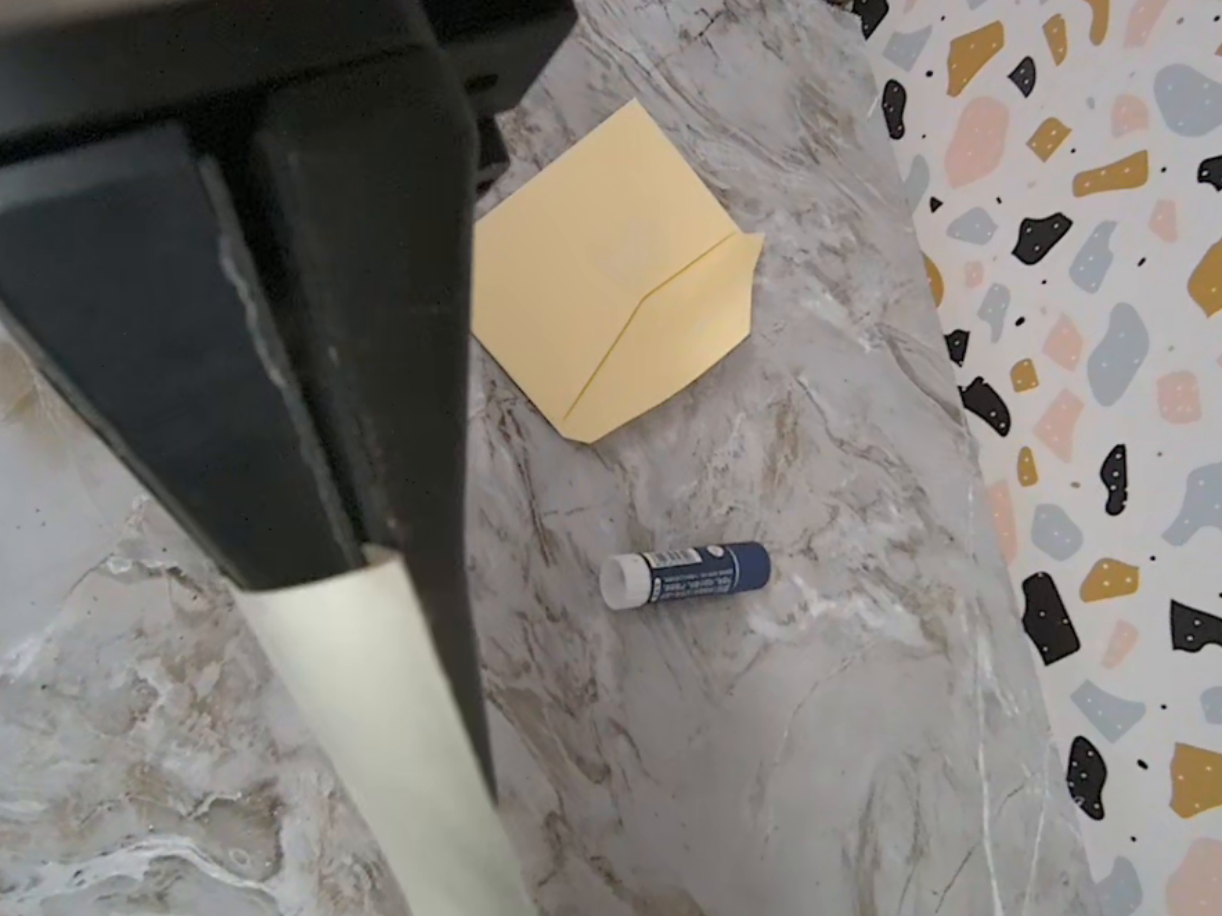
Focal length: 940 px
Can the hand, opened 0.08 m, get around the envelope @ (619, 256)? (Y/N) N
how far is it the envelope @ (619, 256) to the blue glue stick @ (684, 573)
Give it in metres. 0.189 m
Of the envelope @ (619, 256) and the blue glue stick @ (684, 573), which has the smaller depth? the blue glue stick
